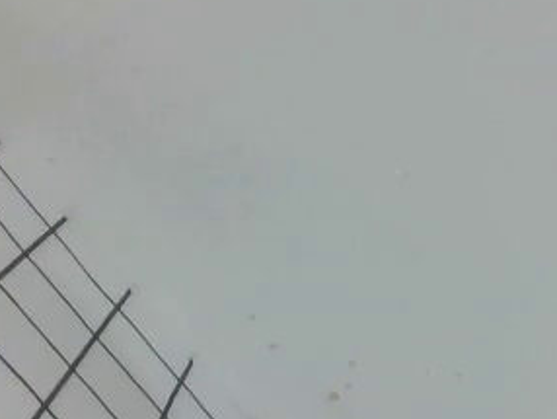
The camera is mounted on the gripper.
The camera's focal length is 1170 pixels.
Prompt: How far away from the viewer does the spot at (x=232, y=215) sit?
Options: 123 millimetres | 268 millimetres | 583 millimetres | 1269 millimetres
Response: 583 millimetres

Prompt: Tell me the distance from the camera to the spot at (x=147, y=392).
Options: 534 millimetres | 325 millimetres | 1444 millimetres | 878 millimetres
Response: 534 millimetres

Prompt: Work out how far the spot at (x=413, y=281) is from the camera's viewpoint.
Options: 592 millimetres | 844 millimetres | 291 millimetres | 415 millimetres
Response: 592 millimetres

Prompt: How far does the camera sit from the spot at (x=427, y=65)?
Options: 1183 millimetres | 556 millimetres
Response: 556 millimetres

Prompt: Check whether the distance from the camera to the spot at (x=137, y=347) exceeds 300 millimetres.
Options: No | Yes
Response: Yes

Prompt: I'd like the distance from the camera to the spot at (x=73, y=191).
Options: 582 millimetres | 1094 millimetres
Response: 582 millimetres

